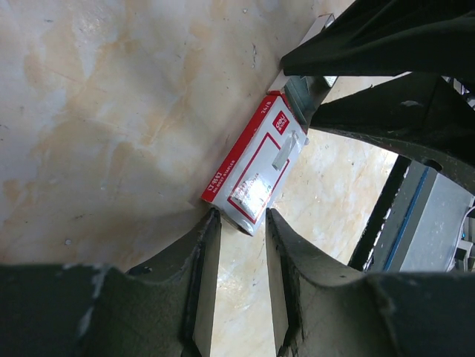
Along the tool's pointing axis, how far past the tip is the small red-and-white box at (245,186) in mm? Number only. 11
